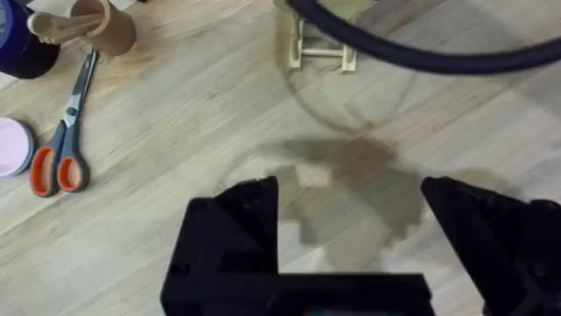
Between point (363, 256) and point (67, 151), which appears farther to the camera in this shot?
point (67, 151)

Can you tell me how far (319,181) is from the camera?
0.404m

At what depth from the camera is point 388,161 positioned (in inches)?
15.68

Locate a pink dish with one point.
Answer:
[10, 147]

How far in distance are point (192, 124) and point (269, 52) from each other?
0.139 meters

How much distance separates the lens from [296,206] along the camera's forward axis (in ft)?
1.327

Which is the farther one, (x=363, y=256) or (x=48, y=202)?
(x=48, y=202)

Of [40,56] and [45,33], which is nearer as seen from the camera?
[45,33]

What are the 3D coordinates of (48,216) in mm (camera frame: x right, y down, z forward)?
(-312, 75, 434)

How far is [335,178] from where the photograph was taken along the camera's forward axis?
403 mm

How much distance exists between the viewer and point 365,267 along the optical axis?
1.289 feet

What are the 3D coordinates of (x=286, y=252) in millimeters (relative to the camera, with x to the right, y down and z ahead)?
(10, 115, 402)

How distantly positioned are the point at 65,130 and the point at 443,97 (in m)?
0.495

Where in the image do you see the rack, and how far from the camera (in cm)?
(349,60), 39.3 cm

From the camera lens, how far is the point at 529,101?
1.272 ft

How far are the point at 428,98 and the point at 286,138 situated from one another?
0.184 metres

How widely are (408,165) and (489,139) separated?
0.101 metres

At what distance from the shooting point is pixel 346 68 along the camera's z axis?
0.395 meters

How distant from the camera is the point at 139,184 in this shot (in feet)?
1.395

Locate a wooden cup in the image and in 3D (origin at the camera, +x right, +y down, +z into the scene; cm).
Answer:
[103,26], at (-20.9, -16.1, 38.3)
